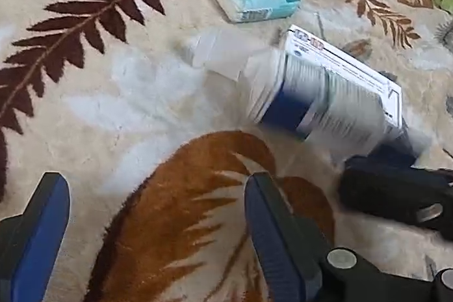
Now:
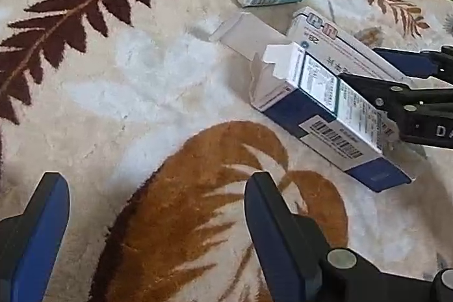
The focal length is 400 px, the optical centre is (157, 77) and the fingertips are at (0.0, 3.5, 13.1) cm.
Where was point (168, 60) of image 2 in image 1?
[160, 75]
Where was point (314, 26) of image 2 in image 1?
[301, 39]
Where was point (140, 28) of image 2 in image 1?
[134, 45]
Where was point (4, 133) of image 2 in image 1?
[9, 142]
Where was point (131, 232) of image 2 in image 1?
[125, 231]
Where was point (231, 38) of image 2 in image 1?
[221, 53]
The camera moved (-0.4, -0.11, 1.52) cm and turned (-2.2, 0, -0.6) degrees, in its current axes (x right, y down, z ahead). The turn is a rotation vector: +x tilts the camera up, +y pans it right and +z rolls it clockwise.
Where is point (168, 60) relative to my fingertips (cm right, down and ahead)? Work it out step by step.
Same point in image 1: (160, 75)
Lens distortion: small
Corrected for the turn = (160, 75) rotated by (2.2, 0, 0.6) degrees = (160, 60)
Disparity in x = 160 − 168 = -8 px, too small to triangulate
Depth ≈ 20.8 cm
Right of the camera = (x − centre x) × depth ÷ focal length = (168 − 157) × 20.8 ÷ 400 = 0.6 cm
Down from the camera = (y − centre y) × depth ÷ focal length = (60 − 77) × 20.8 ÷ 400 = -0.9 cm
From the fingertips = (right, down, depth) − fingertips = (0.6, -0.9, 20.8) − (0.0, 3.5, 13.1) = (0.6, -4.4, 7.7) cm
Between the fingers? no
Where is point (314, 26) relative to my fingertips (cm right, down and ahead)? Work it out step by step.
Same point in image 1: (301, 39)
Lens distortion: too large to triangulate
Depth ≈ 26.2 cm
Right of the camera ≈ 10.9 cm
Down from the camera ≈ -3.5 cm
From the fingertips = (right, down, depth) − fingertips = (10.9, -3.5, 26.2) − (0.0, 3.5, 13.1) = (10.9, -7.0, 13.1) cm
Between the fingers? no
